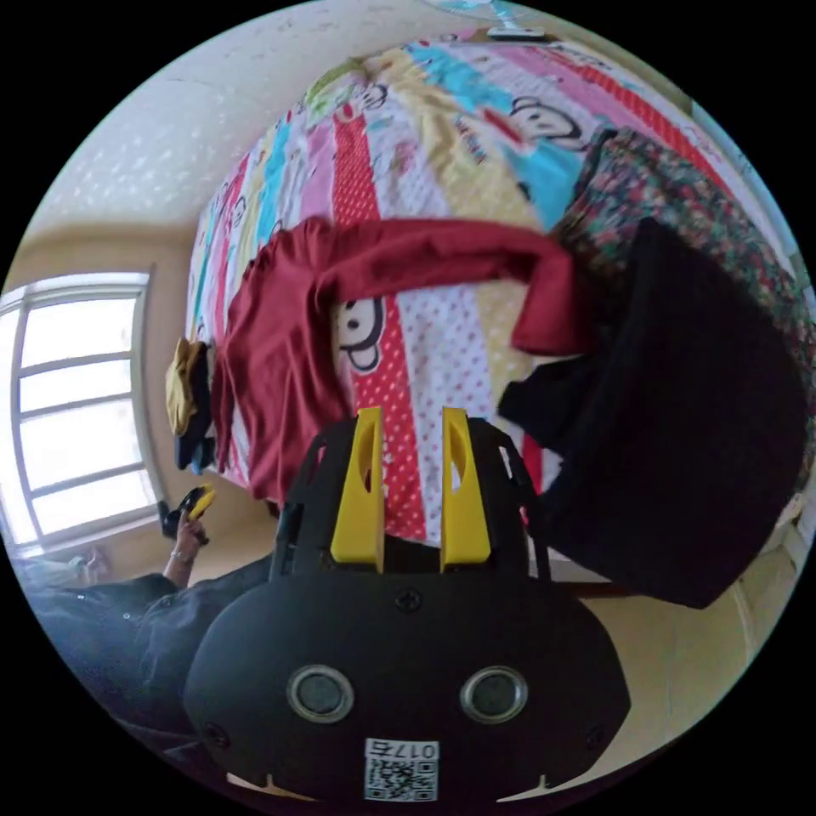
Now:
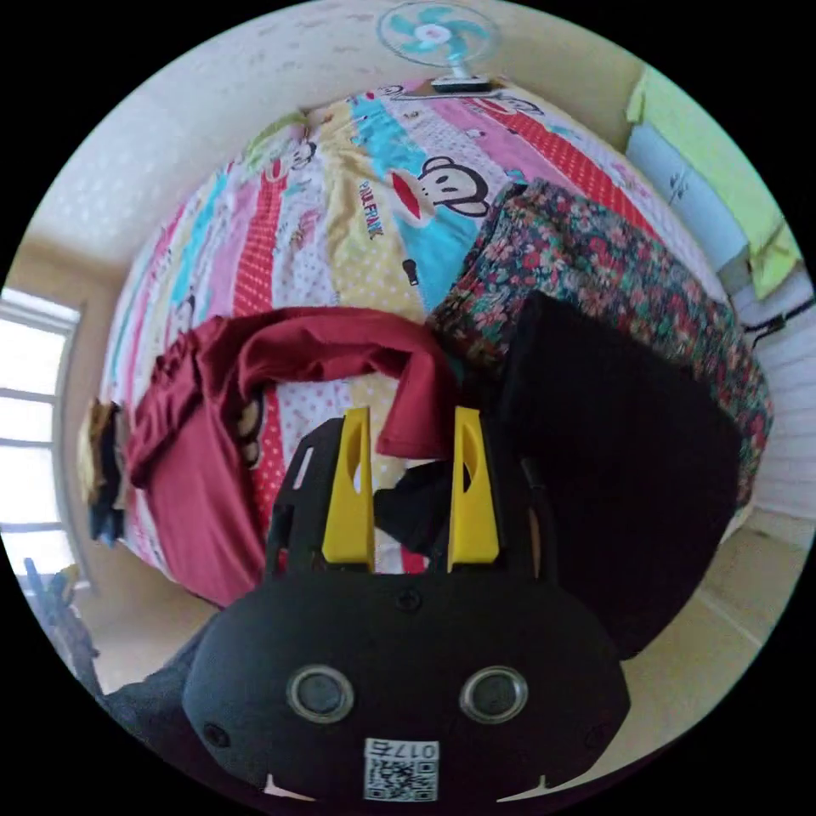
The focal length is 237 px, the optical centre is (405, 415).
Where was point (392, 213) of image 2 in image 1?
[493, 143]
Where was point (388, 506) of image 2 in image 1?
[517, 399]
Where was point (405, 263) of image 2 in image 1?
[518, 184]
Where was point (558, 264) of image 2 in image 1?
[659, 201]
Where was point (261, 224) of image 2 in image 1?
[349, 158]
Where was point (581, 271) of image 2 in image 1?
[679, 211]
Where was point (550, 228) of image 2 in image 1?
[647, 169]
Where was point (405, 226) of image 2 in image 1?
[510, 154]
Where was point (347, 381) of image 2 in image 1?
[472, 286]
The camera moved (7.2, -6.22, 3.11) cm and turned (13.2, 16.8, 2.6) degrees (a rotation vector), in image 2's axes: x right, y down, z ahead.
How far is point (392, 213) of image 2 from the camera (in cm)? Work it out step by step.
Same point in image 1: (493, 143)
Lens distortion: too large to triangulate
Depth ≈ 32.2 cm
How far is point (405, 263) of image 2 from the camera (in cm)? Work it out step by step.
Same point in image 1: (518, 184)
Lens distortion: too large to triangulate
Depth ≈ 30.9 cm
